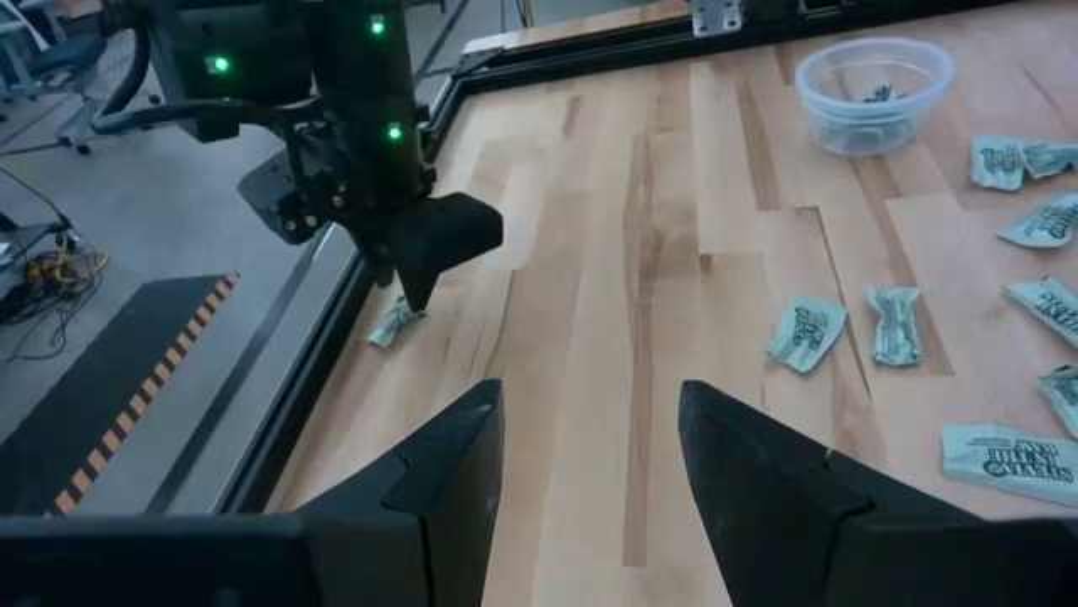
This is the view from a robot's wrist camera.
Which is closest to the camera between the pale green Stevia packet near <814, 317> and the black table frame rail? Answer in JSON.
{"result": "pale green Stevia packet"}
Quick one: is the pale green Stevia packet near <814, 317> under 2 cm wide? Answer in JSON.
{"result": false}
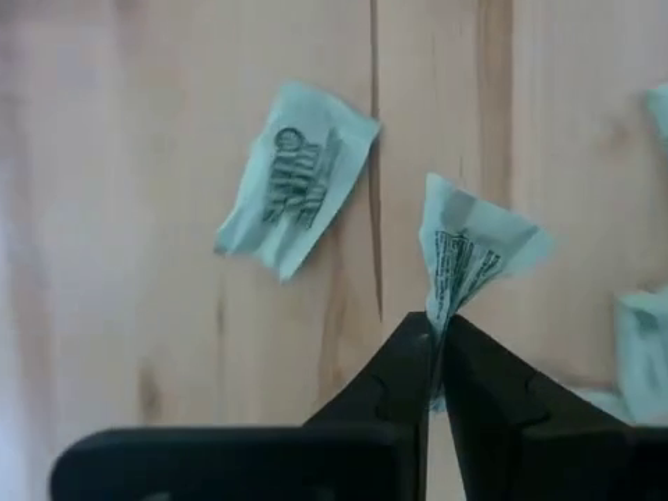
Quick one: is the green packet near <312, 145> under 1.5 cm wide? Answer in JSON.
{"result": false}
